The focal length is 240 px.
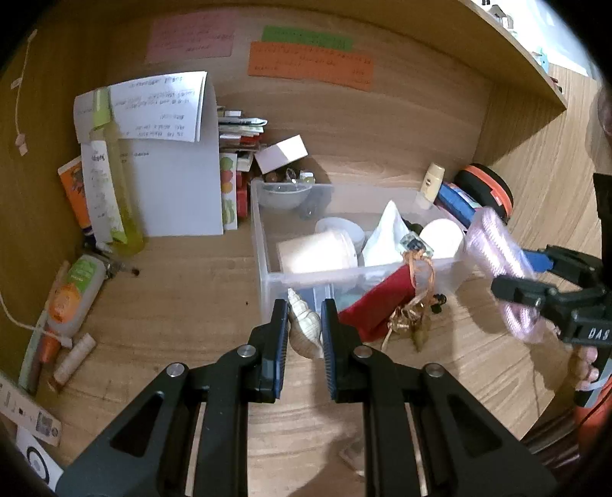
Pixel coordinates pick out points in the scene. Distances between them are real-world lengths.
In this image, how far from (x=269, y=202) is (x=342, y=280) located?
0.528 ft

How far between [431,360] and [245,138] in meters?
0.323

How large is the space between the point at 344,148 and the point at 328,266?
278mm

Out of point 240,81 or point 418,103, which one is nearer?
point 240,81

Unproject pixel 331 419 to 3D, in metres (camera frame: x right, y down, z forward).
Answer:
(0.019, 0.134, 0.147)

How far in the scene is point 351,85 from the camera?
0.322 metres

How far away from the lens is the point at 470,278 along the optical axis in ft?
0.986

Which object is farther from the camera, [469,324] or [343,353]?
[469,324]

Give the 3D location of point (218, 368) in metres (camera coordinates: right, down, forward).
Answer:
(-0.029, 0.041, 0.068)

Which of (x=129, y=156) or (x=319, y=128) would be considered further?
(x=319, y=128)

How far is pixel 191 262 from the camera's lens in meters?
0.260

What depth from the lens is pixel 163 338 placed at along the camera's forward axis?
17.9 centimetres

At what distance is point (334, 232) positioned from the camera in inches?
8.53

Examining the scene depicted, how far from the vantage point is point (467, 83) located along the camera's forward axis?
323mm

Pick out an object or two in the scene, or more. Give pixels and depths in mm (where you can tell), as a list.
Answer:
- cream spiral seashell [304,327]: 115 mm
- rope [501,249]
- clear plastic bin [264,245]

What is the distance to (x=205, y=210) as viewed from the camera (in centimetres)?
28.4

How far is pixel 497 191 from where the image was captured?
0.339m

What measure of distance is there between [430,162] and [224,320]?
1.615ft
